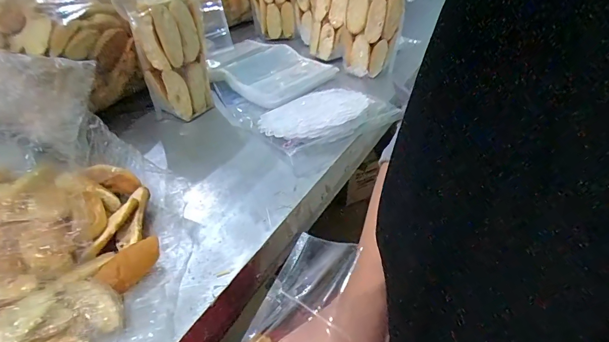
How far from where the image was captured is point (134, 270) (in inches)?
14.68

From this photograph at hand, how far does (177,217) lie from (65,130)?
6.45 inches

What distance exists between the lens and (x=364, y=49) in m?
0.76

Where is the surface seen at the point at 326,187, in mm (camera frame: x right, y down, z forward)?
(35, 26, 556)

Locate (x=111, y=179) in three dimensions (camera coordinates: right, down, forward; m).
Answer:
(-0.247, 0.011, 0.451)

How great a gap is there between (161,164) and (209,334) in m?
0.26

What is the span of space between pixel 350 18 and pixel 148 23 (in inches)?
15.75

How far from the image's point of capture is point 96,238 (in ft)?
1.28

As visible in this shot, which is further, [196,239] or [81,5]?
[81,5]

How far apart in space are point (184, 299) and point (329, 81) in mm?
527

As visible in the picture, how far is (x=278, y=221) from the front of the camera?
0.46m

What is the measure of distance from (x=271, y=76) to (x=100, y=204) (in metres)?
0.42

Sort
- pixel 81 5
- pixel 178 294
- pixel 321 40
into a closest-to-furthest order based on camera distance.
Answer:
pixel 178 294 < pixel 81 5 < pixel 321 40

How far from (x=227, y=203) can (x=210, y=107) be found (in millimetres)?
283

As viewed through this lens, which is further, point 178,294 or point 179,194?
point 179,194

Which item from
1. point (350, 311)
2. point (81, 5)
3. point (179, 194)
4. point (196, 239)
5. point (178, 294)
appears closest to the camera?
point (350, 311)

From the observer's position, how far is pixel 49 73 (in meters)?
0.36

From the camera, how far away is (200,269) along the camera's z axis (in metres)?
0.39

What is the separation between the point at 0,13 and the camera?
18.75 inches

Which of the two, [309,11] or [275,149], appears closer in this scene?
[275,149]

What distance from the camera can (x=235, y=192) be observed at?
49.8 centimetres

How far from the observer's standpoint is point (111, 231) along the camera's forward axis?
15.55 inches

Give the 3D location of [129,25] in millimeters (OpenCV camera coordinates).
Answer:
(-276, -229, 554)
